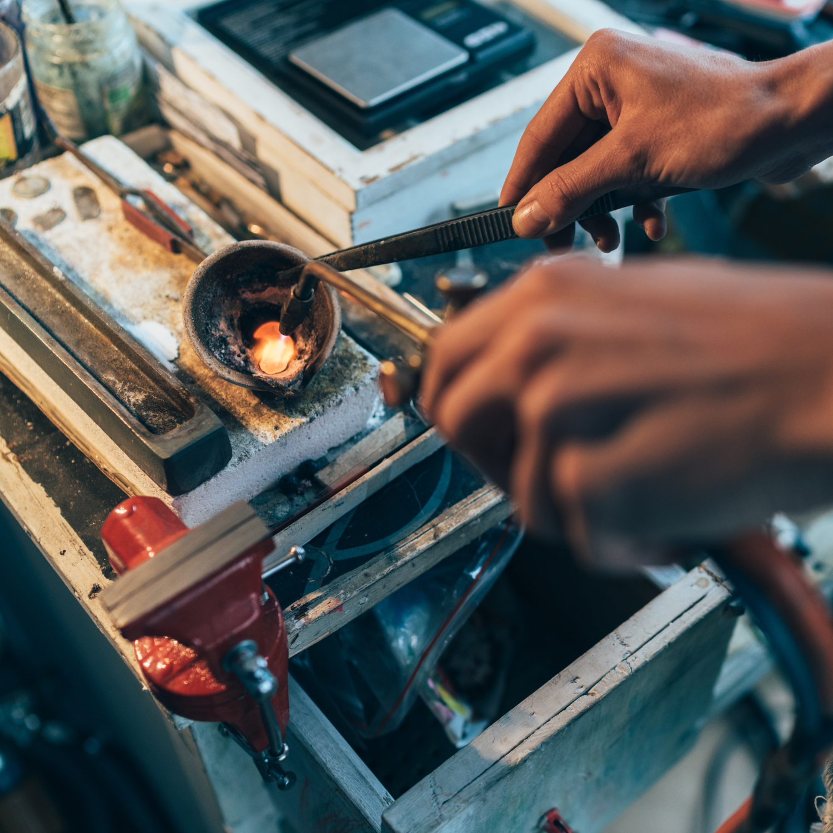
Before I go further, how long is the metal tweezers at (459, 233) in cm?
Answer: ~20.0 centimetres
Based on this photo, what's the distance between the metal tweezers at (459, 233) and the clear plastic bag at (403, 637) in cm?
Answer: ~22.5 centimetres
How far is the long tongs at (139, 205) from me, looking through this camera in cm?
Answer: ~64.8 centimetres
